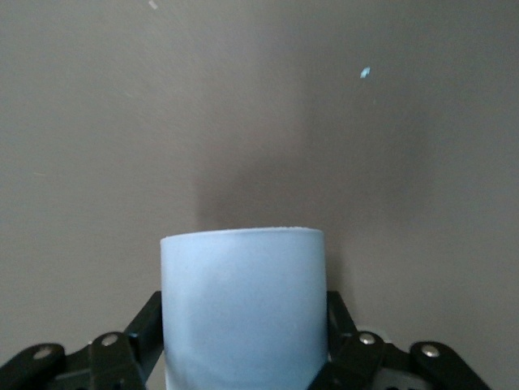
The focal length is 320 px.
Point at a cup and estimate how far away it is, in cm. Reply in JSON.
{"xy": [244, 290], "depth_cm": 10.3}
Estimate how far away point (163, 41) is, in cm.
21.3
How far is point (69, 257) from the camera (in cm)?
21.4
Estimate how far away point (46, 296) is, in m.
0.214
